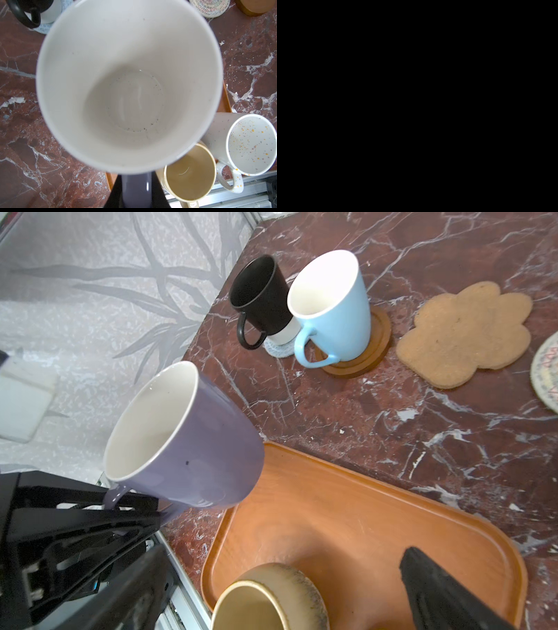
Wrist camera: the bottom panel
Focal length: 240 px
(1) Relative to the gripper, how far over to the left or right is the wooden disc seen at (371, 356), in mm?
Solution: right 124 millimetres
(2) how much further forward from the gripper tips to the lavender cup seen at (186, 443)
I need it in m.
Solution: 0.06 metres
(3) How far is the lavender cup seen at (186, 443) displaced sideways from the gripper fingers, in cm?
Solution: left 5 centimetres
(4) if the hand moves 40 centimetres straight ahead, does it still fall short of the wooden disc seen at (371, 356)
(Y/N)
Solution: N
